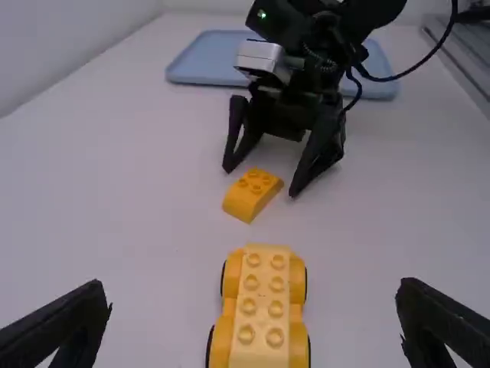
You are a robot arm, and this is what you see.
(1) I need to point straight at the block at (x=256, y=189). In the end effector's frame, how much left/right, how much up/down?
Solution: right by 0.4cm; down by 5.1cm
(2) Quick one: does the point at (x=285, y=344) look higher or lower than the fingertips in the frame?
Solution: lower
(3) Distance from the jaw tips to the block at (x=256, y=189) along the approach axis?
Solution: 17.6cm
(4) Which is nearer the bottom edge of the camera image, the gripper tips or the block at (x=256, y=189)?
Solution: the gripper tips
